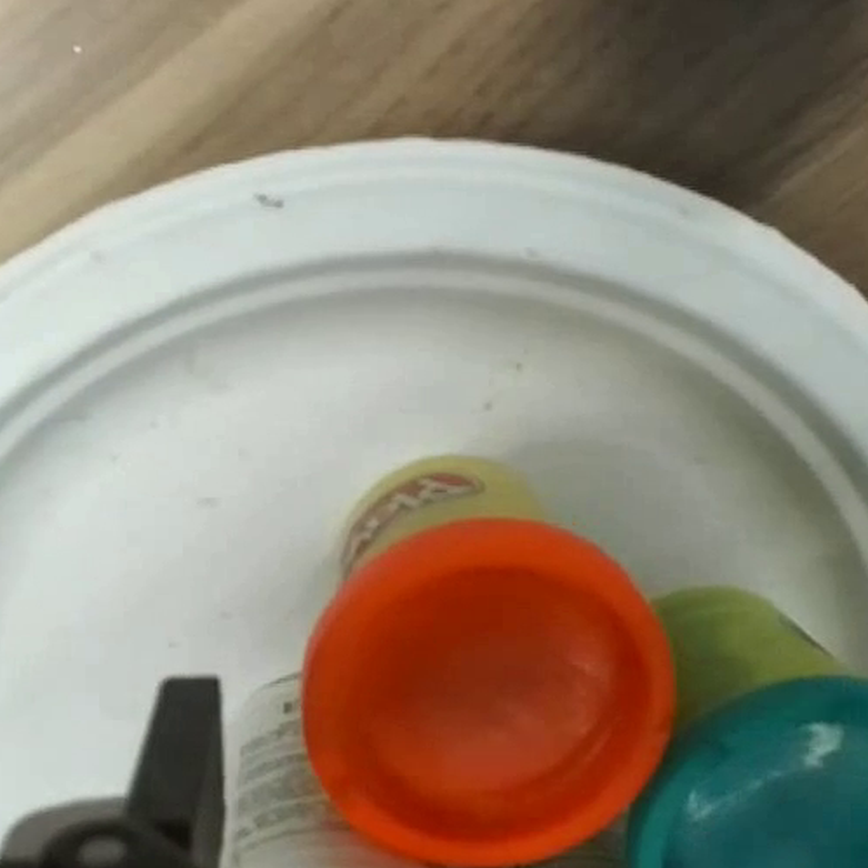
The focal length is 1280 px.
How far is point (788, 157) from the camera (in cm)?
20.1
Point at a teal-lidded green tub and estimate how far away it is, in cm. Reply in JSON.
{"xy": [794, 835], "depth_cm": 18.2}
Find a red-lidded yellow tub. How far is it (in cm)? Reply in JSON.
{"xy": [489, 698], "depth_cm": 17.3}
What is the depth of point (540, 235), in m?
0.183
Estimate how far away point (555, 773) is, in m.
0.176
